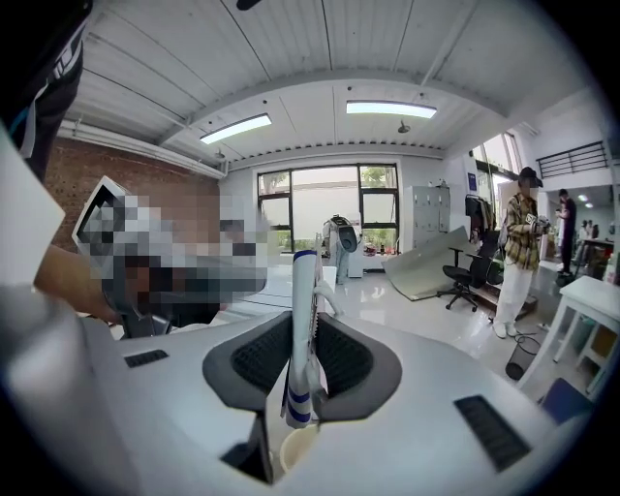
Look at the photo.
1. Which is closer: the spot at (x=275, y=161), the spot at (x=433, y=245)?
spot at (x=433, y=245)
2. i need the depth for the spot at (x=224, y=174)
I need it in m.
3.28
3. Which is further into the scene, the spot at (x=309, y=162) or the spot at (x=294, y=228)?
spot at (x=294, y=228)
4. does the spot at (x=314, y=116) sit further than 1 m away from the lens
Yes.
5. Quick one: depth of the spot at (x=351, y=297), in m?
2.06
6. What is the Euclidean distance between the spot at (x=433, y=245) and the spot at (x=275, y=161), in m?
3.85
